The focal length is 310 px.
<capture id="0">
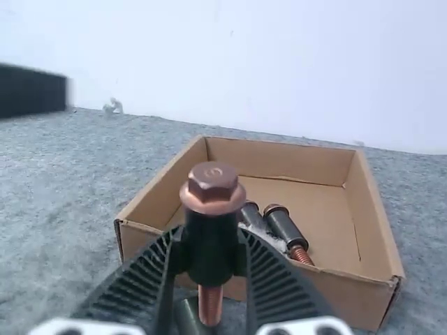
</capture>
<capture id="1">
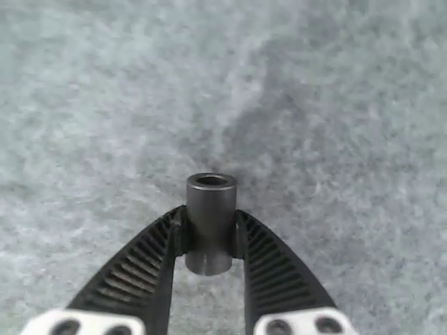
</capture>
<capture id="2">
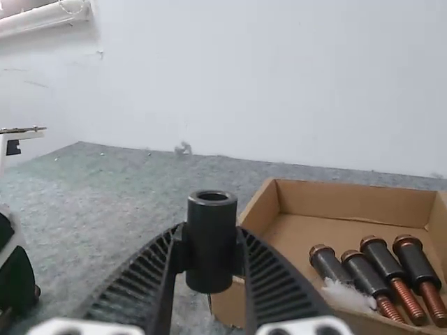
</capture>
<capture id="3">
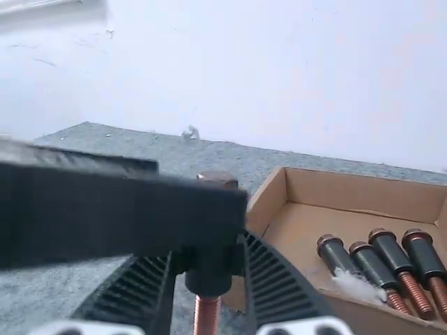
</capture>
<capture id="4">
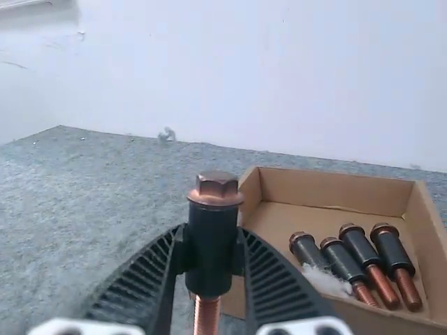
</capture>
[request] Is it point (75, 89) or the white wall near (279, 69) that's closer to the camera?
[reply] the white wall near (279, 69)
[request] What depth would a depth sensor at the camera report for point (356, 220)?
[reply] 29.4 cm
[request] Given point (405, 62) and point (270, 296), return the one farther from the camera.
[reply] point (405, 62)
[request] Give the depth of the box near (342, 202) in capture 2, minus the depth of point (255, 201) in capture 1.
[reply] 16.9 cm
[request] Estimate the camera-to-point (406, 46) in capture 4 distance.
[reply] 35.0 cm
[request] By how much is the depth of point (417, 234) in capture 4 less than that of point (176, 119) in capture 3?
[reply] 31.5 cm
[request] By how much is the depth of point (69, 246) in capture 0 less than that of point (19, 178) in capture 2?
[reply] 29.3 cm
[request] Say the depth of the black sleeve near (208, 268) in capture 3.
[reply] 11.5 cm
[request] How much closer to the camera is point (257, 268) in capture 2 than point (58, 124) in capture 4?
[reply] 57.7 cm
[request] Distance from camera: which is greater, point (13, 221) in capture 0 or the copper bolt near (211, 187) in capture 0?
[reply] point (13, 221) in capture 0
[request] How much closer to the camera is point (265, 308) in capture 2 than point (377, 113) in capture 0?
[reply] 30.4 cm
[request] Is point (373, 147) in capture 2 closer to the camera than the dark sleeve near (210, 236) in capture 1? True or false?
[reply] false
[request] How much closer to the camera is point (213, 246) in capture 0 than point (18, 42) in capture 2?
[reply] 56.8 cm
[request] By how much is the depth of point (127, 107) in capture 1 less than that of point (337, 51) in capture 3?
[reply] 26.1 cm
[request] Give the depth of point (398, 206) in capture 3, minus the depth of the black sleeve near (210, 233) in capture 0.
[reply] 18.3 cm
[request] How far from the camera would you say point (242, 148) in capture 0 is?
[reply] 30.7 cm
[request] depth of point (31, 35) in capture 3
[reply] 68.0 cm
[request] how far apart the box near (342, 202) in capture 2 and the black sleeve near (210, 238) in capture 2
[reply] 22.4 cm
